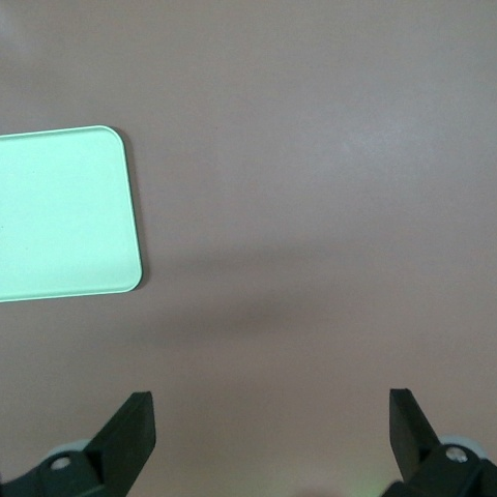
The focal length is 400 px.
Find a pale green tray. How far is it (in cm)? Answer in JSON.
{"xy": [51, 223], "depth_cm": 64.7}
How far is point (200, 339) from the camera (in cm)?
67.4
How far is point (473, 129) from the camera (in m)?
0.605
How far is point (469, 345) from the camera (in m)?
0.658
